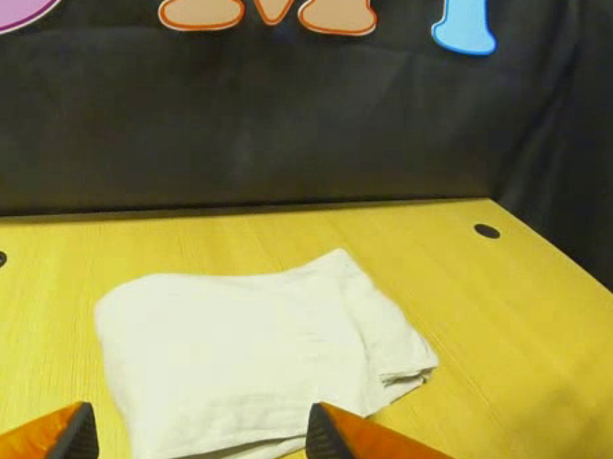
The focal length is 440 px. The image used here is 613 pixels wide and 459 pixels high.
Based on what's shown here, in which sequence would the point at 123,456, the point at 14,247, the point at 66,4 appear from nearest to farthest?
1. the point at 123,456
2. the point at 66,4
3. the point at 14,247

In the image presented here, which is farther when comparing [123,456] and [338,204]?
[338,204]

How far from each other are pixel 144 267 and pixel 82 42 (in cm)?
35.0

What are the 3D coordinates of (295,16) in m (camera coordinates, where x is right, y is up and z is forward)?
(0.001, 0.323, 0.511)

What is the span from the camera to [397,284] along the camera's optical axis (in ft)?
1.892

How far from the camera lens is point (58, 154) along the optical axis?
518 millimetres

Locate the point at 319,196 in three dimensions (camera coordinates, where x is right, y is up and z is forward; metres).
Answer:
(0.024, 0.062, 0.722)

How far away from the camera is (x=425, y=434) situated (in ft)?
1.175

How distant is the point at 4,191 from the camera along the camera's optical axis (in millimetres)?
520

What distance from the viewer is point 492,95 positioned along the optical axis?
0.720m

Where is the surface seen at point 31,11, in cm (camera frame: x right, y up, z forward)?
(-30.9, 30.6, 37.0)

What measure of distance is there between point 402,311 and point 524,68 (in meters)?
0.600

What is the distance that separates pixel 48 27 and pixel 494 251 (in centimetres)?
77.5

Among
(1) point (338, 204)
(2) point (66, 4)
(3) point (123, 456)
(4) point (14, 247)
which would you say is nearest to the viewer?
(3) point (123, 456)

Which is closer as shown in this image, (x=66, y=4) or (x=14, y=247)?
(x=66, y=4)

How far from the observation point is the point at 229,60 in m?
0.518

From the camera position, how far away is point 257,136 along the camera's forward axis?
2.001 feet

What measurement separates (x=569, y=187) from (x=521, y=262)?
1.257 ft

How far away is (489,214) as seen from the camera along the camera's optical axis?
0.845 metres

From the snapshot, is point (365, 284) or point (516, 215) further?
point (516, 215)

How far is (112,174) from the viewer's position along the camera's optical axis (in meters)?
0.570

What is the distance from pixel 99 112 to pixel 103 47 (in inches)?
4.11

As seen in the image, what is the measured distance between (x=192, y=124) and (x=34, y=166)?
243mm
